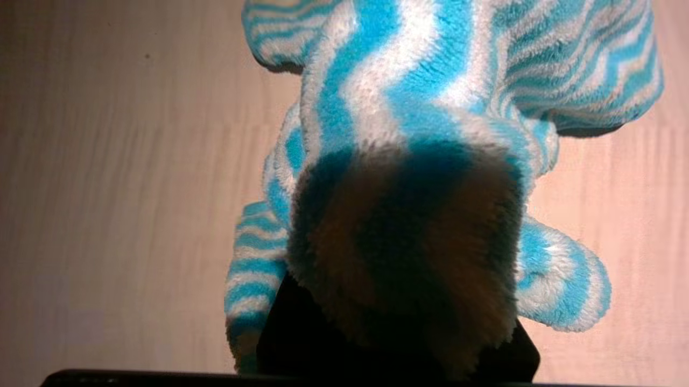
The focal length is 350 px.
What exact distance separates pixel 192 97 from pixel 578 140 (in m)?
0.251

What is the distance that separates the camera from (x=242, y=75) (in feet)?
0.778

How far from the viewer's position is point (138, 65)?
0.809 ft

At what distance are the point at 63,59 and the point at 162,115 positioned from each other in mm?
95

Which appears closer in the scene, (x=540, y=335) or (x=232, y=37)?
(x=540, y=335)

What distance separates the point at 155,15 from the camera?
25.1 cm

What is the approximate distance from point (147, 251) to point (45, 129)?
0.402 ft

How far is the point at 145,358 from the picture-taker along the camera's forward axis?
0.720 ft

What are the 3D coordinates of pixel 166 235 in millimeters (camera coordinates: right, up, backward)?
(-118, -25, -228)

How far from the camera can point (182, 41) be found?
0.246m

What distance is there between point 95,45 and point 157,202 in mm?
131

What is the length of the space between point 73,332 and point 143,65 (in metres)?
0.188

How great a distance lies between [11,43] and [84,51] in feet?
0.200

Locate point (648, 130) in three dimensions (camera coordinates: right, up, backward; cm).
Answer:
(18.1, 4.0, -20.7)

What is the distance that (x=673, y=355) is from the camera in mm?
191

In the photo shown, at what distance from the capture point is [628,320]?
19.5 cm

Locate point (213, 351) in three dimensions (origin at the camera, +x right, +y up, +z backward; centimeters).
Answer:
(-8.3, -9.6, -21.6)

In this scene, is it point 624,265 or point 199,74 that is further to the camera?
point 199,74

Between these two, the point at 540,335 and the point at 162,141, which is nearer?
the point at 540,335

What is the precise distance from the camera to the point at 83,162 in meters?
0.241

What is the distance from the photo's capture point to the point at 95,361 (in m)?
0.223
